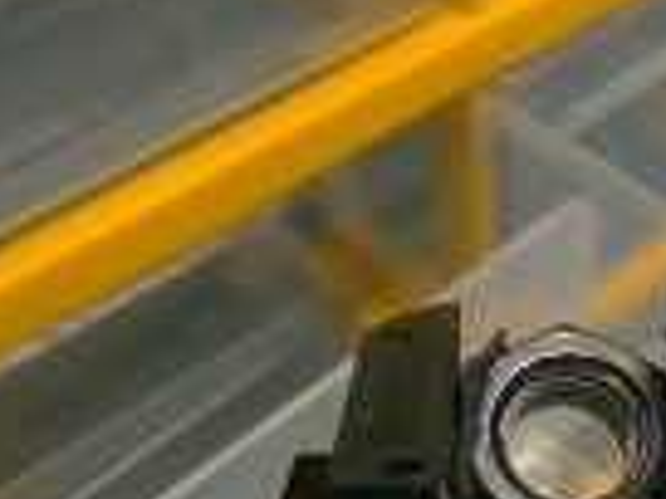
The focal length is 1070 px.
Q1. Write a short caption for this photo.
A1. Metal nut near a yellow-framed structure

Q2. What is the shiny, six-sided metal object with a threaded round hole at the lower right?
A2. A hex nut

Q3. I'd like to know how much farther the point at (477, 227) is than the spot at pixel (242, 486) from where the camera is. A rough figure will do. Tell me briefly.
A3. The gap is 0.06 m.

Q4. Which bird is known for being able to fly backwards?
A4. The hummingbird

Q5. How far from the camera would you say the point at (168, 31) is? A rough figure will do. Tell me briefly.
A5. Roughly 0.16 m from the viewpoint.

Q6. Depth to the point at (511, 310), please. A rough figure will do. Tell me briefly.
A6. About 0.18 m from the camera.

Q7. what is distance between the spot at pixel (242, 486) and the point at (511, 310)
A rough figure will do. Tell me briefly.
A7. ~0.05 m

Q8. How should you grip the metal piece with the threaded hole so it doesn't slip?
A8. Across two opposite flat sides

